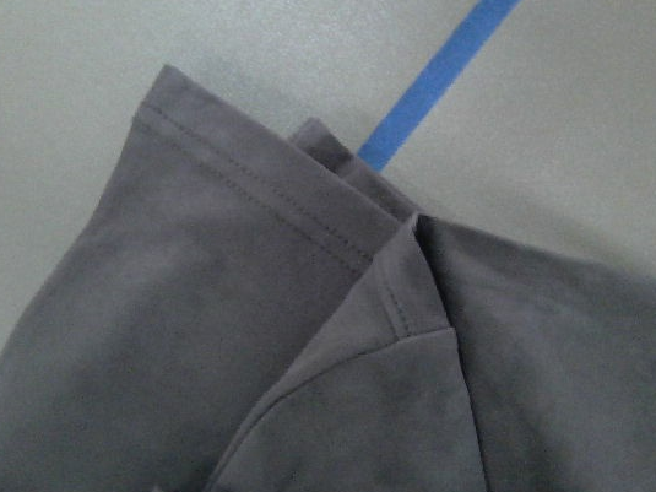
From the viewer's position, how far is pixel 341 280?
0.178m

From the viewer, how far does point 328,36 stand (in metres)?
0.188

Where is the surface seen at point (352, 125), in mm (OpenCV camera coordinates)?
(8, -39, 185)

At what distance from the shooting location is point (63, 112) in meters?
0.204

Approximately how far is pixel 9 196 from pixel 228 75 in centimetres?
9.3

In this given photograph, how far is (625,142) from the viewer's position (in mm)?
170

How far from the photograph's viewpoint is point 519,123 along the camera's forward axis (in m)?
0.176

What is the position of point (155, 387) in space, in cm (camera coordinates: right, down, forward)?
(-5.6, 4.6, 18.3)

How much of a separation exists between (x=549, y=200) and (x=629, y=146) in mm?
27

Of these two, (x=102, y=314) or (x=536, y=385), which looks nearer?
(x=536, y=385)

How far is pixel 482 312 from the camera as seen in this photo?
0.162 metres

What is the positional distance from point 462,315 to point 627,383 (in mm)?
50

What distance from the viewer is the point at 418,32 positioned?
182mm

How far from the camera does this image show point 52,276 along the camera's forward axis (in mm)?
198

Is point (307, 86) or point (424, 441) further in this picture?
point (307, 86)

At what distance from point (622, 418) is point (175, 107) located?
0.547 ft

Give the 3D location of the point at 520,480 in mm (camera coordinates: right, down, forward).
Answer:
(56, 68, 163)

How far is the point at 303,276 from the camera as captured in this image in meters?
0.179

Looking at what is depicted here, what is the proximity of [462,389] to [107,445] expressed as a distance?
11.6 centimetres

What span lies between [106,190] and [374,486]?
13.2cm
